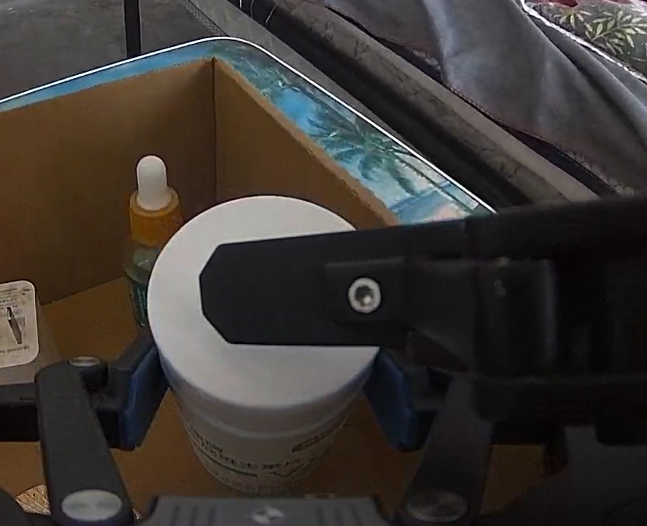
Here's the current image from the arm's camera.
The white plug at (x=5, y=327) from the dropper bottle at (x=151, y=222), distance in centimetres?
Around 7.4 centimeters.
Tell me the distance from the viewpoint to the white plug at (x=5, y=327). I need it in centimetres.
The depth is 20.6 centimeters.
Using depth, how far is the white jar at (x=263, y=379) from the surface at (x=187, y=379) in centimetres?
That's roughly 1.4 centimeters.
